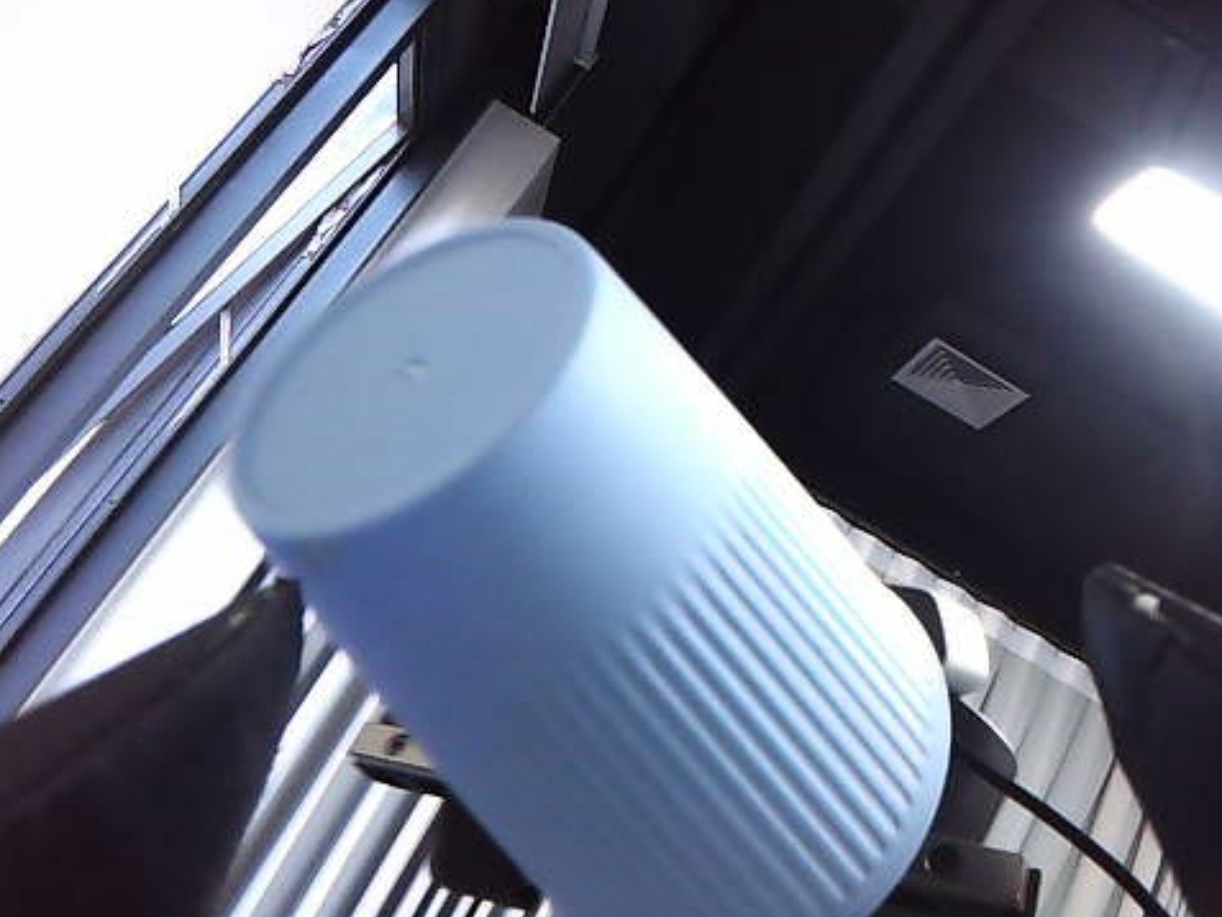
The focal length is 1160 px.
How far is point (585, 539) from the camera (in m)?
0.128
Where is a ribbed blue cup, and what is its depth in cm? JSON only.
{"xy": [639, 649], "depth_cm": 13.0}
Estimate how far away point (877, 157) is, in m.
3.247
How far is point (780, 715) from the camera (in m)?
0.137
